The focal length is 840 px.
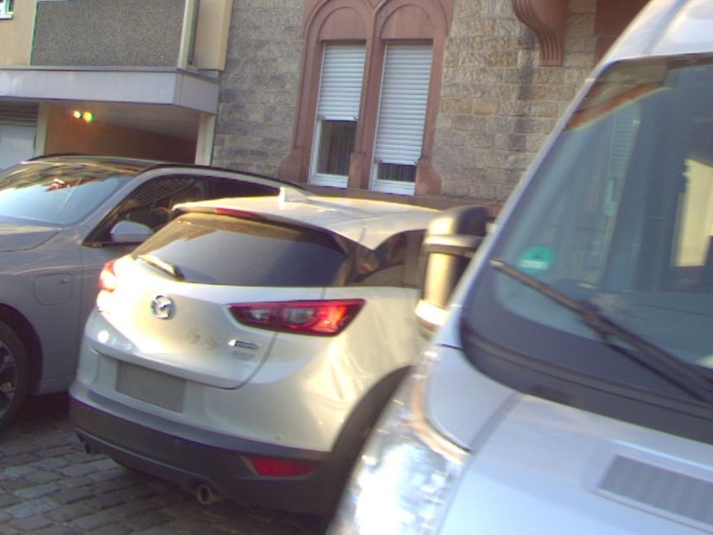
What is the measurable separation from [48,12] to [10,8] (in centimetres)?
223

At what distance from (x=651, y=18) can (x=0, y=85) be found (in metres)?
13.3

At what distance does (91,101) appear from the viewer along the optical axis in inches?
487

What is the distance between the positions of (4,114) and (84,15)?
9.82 feet

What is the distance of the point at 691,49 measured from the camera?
2.01m

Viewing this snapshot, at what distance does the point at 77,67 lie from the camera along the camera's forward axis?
1315 centimetres

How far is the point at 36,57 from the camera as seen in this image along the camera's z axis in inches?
540

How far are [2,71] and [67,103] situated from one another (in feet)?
9.33

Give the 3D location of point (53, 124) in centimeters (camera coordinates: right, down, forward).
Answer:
(-494, -230, 1441)

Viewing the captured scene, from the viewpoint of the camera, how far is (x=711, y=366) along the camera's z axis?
3.44 metres

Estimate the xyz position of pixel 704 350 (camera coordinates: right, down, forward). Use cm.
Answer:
(143, 33, 333)

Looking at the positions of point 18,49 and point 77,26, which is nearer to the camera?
point 77,26

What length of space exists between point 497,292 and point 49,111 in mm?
13933

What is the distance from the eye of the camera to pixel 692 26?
6.83 feet

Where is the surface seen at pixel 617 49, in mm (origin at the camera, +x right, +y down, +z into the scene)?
(675, -541, 2094)

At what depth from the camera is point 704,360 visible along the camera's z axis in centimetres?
336

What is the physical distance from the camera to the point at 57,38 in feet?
44.2

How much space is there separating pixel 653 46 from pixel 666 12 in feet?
0.72

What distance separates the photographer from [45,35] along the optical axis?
537 inches
